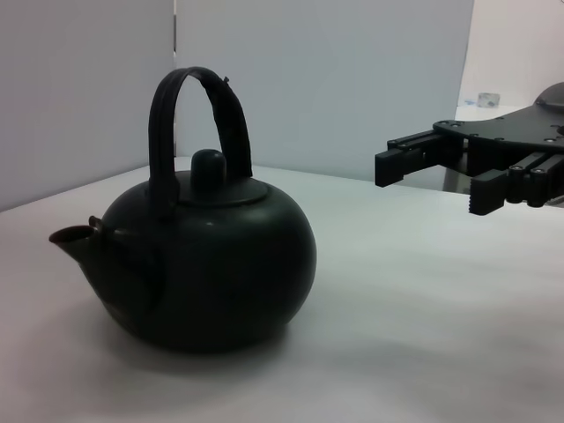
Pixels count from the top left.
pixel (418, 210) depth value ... 23.9 in
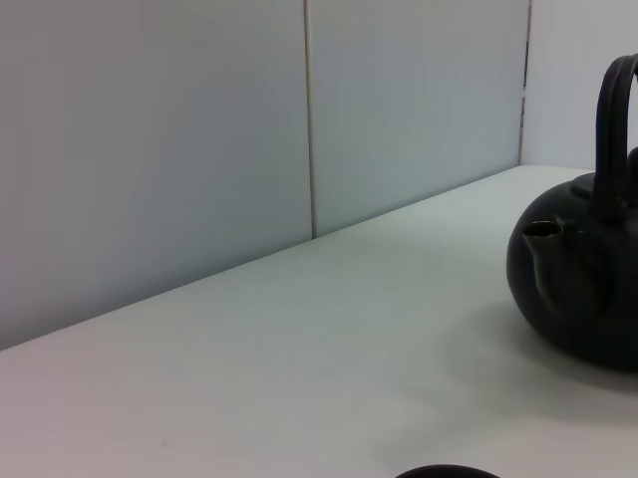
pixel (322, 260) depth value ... 19.7 in
